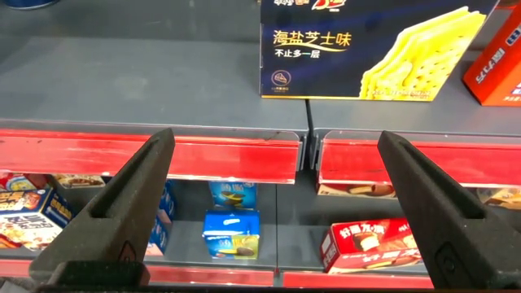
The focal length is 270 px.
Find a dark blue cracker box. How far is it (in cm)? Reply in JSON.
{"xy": [374, 49], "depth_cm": 20.9}
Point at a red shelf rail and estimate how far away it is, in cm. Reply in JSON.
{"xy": [236, 155], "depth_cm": 22.7}
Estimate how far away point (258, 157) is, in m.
0.227
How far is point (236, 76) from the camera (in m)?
0.271
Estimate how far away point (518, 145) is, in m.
0.215
